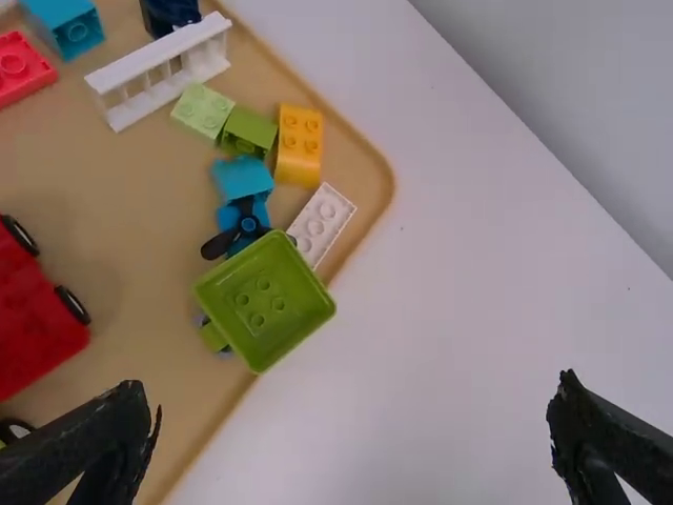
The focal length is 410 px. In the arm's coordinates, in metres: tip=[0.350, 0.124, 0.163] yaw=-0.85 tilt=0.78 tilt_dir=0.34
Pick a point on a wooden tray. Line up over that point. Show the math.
Wooden tray: pixel (118, 207)
Where the gripper would land: (246, 379)
Offset right in the picture ≈ -0.087 m
Offset up in the picture ≈ 0.108 m
Picture right, in the arm's axes = (cos(yaw), sin(yaw)) = (cos(-0.85), sin(-0.85)) = (0.660, -0.751)
Picture up, in the arm's axes = (-sin(yaw), cos(yaw)) = (0.751, 0.660)
Move = offset right × picture right + offset up × picture up = -0.087 × (0.660, -0.751) + 0.108 × (0.751, 0.660) = (0.024, 0.137) m
New position = tip + move = (0.350, 0.124) + (0.024, 0.137) = (0.374, 0.261) m
Length of the move = √(0.024² + 0.137²) = 0.139 m
Lined up to begin with (within 0.02 m)? 0.139 ≥ 0.02, so no
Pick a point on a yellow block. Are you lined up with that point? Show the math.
Yellow block: pixel (300, 139)
Where the gripper would land: (246, 379)
Offset right in the picture ≈ 0.026 m
Offset up in the picture ≈ 0.167 m
Picture right, in the arm's axes = (cos(yaw), sin(yaw)) = (cos(-0.85), sin(-0.85)) = (0.660, -0.751)
Picture up, in the arm's axes = (-sin(yaw), cos(yaw)) = (0.751, 0.660)
Move = offset right × picture right + offset up × picture up = 0.026 × (0.660, -0.751) + 0.167 × (0.751, 0.660) = (0.143, 0.091) m
New position = tip + move = (0.350, 0.124) + (0.143, 0.091) = (0.493, 0.215) m
Length of the move = √(0.143² + 0.091²) = 0.169 m
Lined up (within 0.02 m)? 0.169 ≥ 0.02, so no
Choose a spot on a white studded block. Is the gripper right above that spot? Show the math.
White studded block: pixel (321, 221)
Where the gripper would land: (246, 379)
Offset right in the picture ≈ 0.046 m
Offset up in the picture ≈ 0.110 m
Picture right, in the arm's axes = (cos(yaw), sin(yaw)) = (cos(-0.85), sin(-0.85)) = (0.660, -0.751)
Picture up, in the arm's axes = (-sin(yaw), cos(yaw)) = (0.751, 0.660)
Move = offset right × picture right + offset up × picture up = 0.046 × (0.660, -0.751) + 0.110 × (0.751, 0.660) = (0.113, 0.038) m
New position = tip + move = (0.350, 0.124) + (0.113, 0.038) = (0.463, 0.162) m
Length of the move = √(0.113² + 0.038²) = 0.119 m
Lined up (within 0.02 m)? 0.119 ≥ 0.02, so no
